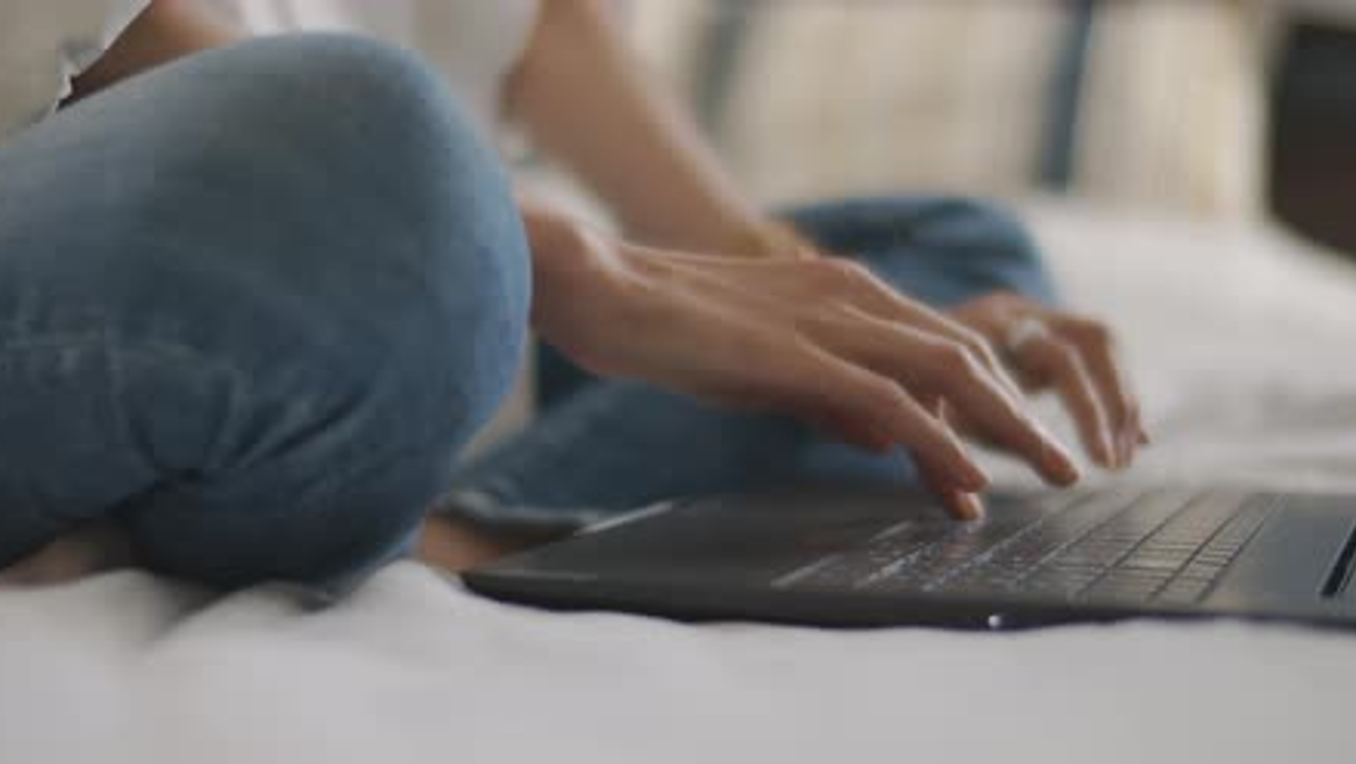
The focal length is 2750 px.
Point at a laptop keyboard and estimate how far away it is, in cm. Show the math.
Position in the image: (1061, 552)
Endpoints: (778, 583), (1252, 534)
Size in pixels = sqrt((1252 - 778)^2 + (583 - 534)^2) = 477 px
Physical size: about 12.5 cm
Distance = focal length * physical size / size in pixels = 2750 * 12.5 / 477 = 72.1 cm
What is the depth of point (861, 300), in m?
0.804
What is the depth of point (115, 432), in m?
0.644
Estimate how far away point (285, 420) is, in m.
0.654
